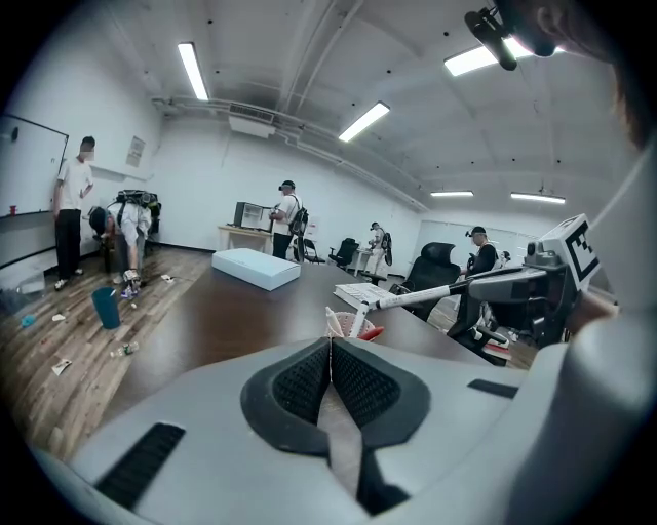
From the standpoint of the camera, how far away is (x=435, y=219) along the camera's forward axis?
4865 mm

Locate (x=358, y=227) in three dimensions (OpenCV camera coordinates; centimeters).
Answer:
(87.7, -104.4, 455.8)

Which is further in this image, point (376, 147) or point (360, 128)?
point (376, 147)

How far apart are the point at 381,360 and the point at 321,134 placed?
4.169 metres

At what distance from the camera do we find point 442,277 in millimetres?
987

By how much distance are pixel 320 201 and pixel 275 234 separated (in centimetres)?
213.2

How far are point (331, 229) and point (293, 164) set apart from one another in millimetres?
1970

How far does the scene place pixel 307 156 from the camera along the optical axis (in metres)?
3.541

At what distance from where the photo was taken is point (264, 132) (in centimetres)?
272.1

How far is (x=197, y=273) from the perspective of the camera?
6.806 ft

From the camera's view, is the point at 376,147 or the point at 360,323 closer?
the point at 360,323

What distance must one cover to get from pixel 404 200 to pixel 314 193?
3.275 metres

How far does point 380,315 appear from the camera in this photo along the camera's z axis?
1.757 ft

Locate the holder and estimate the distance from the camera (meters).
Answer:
[347,323], 0.287 meters

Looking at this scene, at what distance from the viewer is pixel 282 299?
0.486 metres

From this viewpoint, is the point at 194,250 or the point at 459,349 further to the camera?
the point at 194,250

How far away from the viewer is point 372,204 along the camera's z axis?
4560 millimetres

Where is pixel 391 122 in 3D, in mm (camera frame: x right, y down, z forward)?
(1343, -3028, 2553)
